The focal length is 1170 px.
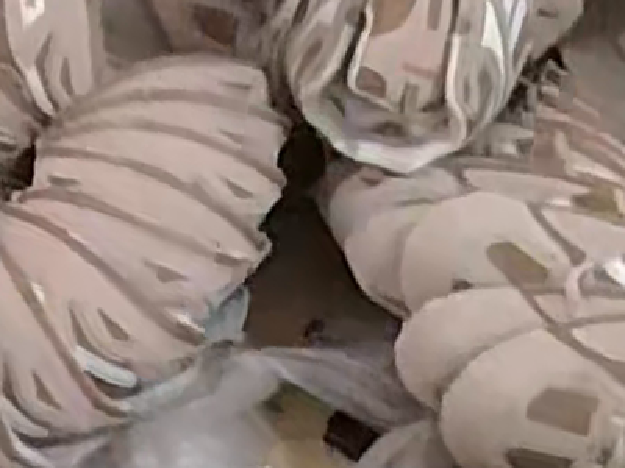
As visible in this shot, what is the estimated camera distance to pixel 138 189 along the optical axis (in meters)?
0.723

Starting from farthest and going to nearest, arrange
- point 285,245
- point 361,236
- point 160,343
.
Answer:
point 285,245 > point 361,236 > point 160,343

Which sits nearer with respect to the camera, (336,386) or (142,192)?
(142,192)

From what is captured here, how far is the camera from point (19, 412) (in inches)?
27.45

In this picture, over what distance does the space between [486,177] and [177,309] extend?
0.237 metres

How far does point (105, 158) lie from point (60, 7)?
0.424ft

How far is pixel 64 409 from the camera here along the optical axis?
27.56 inches

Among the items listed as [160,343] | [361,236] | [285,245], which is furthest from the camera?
[285,245]

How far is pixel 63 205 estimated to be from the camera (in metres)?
0.718

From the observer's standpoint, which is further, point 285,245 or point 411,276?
point 285,245

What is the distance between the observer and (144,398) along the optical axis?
29.92 inches

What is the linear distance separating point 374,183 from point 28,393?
0.878 feet

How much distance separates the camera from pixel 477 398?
0.684m

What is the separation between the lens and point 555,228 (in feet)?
2.449

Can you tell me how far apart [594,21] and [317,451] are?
0.453 metres

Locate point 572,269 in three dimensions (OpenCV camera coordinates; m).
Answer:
(0.154, 0.021, 0.723)

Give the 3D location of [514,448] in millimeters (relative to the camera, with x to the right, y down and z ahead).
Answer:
(114, 121, 685)

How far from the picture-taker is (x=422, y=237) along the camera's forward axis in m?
0.739

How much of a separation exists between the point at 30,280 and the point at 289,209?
0.850ft

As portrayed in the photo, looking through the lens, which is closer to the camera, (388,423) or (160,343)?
(160,343)

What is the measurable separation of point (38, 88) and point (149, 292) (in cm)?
19.9

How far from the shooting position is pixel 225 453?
0.778m

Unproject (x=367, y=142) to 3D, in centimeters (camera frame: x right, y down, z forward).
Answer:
(3.8, -6.3, 82.0)
